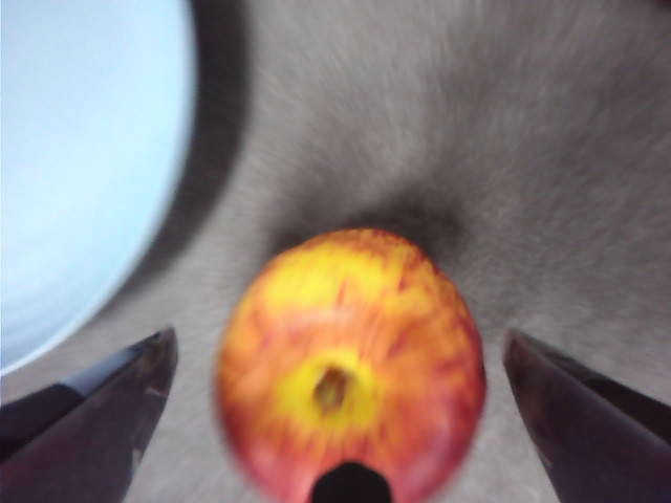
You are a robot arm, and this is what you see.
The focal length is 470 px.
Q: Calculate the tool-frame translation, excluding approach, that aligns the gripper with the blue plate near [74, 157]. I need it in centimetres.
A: Left: 9.6 centimetres, up: 4.2 centimetres
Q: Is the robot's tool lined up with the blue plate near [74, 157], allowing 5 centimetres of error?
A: No
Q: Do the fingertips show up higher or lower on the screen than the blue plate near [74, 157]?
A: Lower
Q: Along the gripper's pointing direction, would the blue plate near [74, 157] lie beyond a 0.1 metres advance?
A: No
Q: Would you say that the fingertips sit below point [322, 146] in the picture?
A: Yes
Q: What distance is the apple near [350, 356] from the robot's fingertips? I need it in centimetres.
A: 2.8 centimetres
